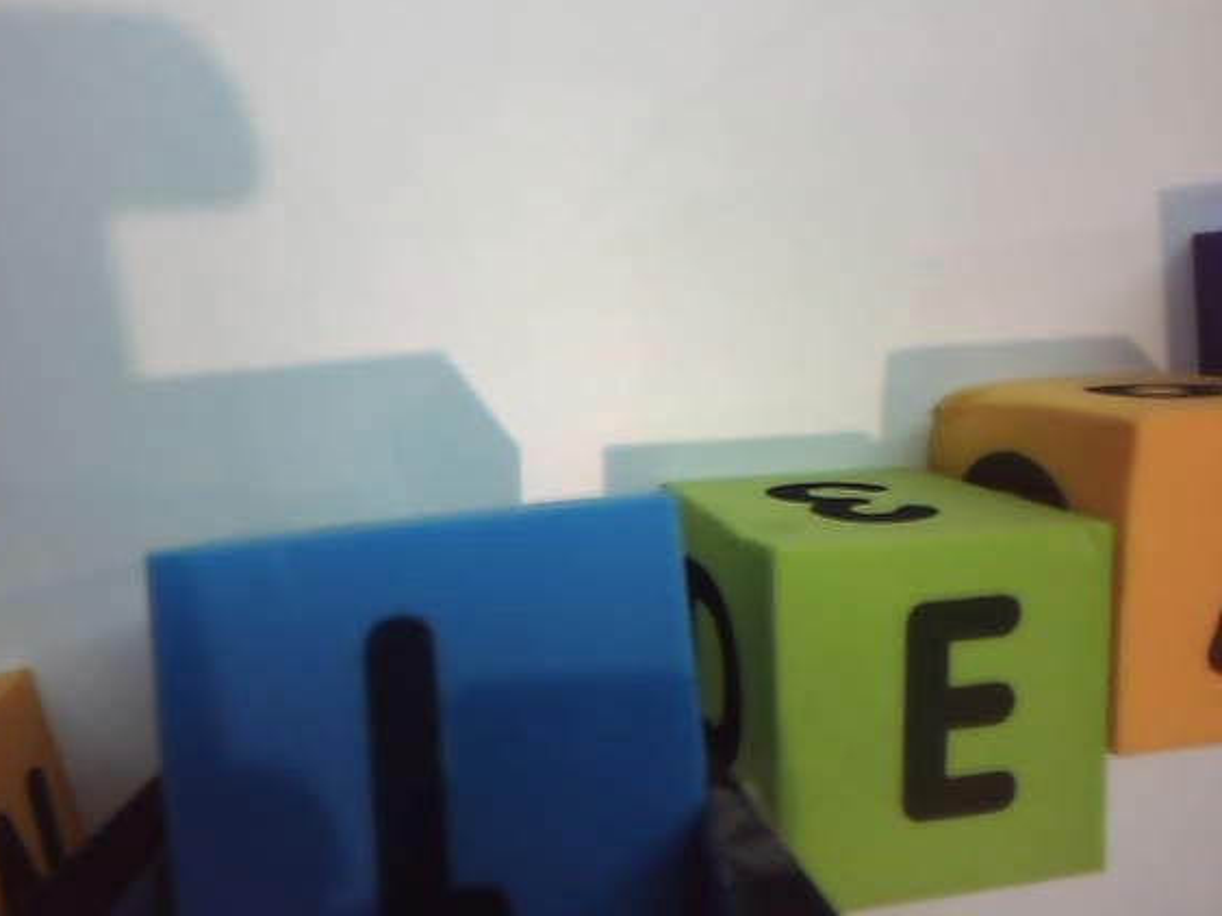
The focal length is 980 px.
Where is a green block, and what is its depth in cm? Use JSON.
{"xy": [906, 624], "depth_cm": 13.2}
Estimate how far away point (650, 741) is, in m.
0.09
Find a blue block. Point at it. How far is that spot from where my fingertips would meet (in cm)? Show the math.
Where the fingertips would meet: at (449, 792), depth ~ 9.5 cm
Blue block: at (424, 719), depth ~ 9.0 cm
Ahead = object depth - fingertip depth = 9.0 - 9.5 = -0.5 cm
Right of the fingertips ~ -0.2 cm
Down from the fingertips ~ -0.9 cm
Straight-line distance = sqrt(ahead**2 + right**2 + down**2) = sqrt((-0.5)**2 + (-0.2)**2 + (-0.9)**2) = 1.0 cm
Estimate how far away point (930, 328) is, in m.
0.18
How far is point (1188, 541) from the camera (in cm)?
13.9
